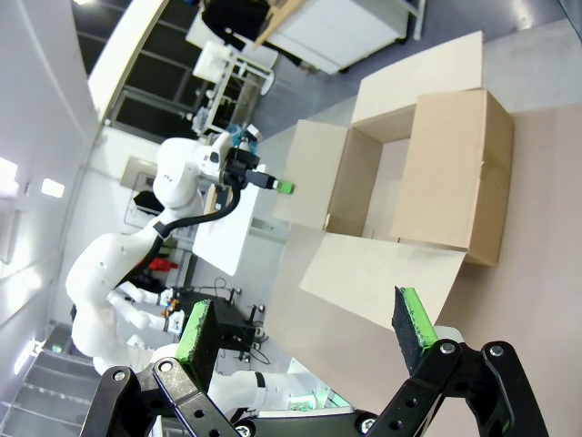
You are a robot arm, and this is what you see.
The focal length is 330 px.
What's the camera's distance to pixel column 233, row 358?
approx. 2927mm
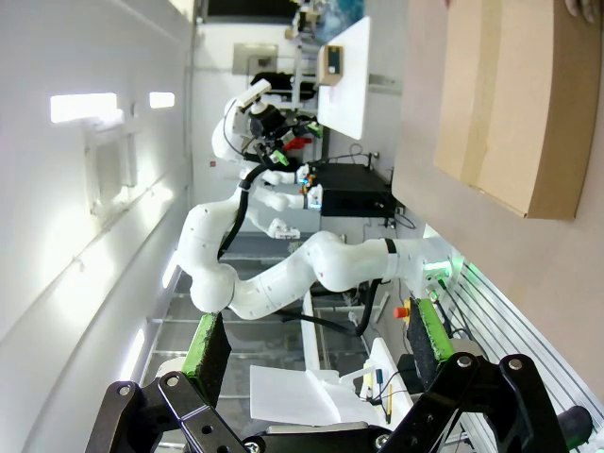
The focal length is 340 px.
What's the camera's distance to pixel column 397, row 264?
approx. 864mm
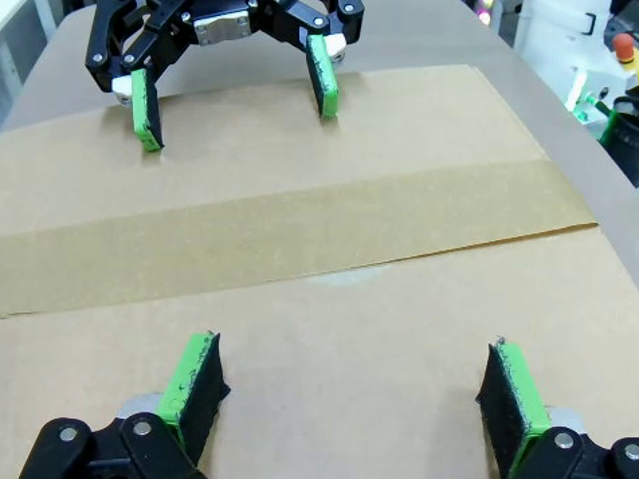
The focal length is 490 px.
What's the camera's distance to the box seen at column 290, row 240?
approx. 191mm
